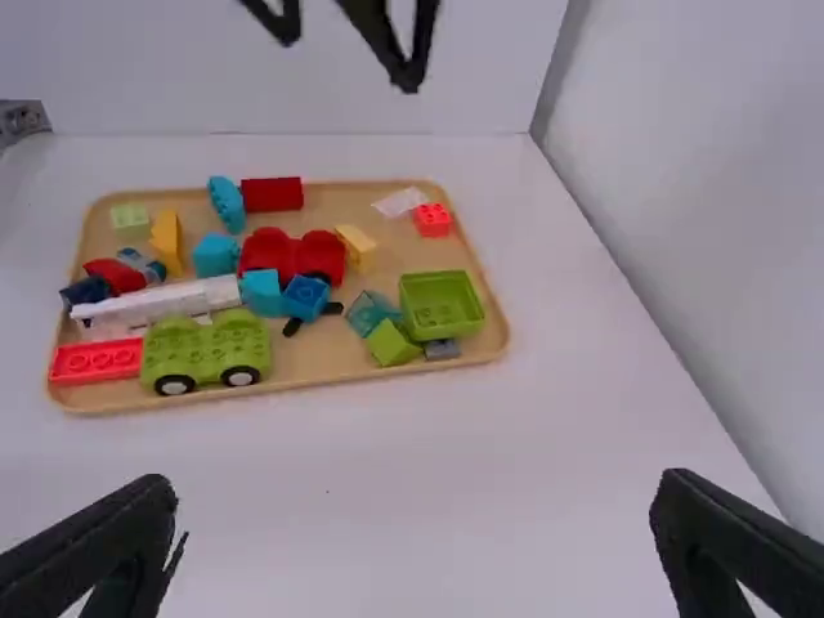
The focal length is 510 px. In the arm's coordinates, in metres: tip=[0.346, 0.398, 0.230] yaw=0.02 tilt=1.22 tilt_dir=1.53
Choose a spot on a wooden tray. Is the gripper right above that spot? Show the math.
Wooden tray: pixel (377, 377)
Where the gripper would land: below the image
Error right in the image ~ 0.003 m
Error up in the image ~ 0.217 m
Image right, in the arm's axes = (cos(yaw), sin(yaw)) = (cos(0.02), sin(0.02)) = (1.000, 0.020)
Image up, in the arm's axes = (-sin(yaw), cos(yaw)) = (-0.020, 1.000)
Move = error right * image right + error up * image up = 0.003 * (1.000, 0.020) + 0.217 * (-0.020, 1.000) = (-0.001, 0.217) m
New position = tip + move = (0.346, 0.398) + (-0.001, 0.217) = (0.345, 0.615) m
Distance to move = sqrt((-0.001)**2 + 0.217**2) = 0.217 m
Lined up (within 0.02 m)? 0.217 >= 0.02, so no
